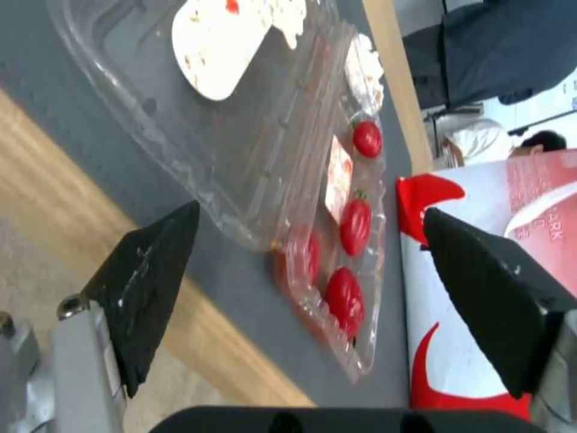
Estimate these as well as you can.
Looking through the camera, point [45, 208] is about 3.4 in away.
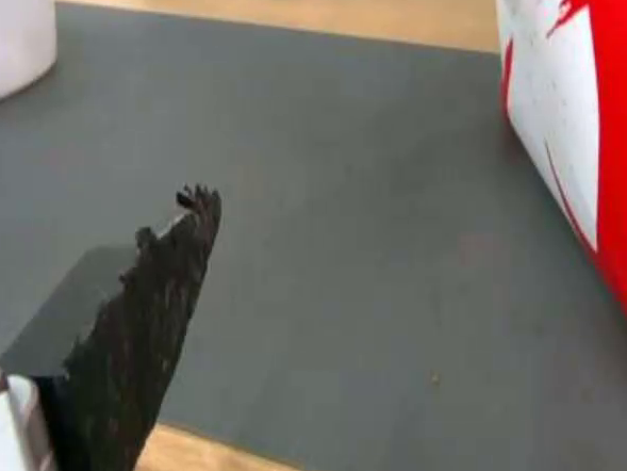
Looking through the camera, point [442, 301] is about 10.0 in away.
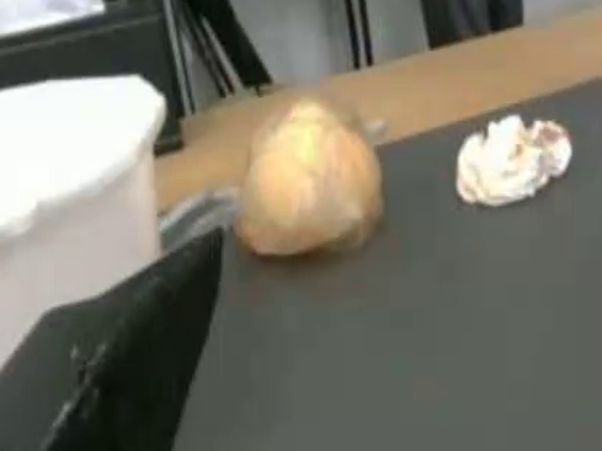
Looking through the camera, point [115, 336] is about 3.9 in away.
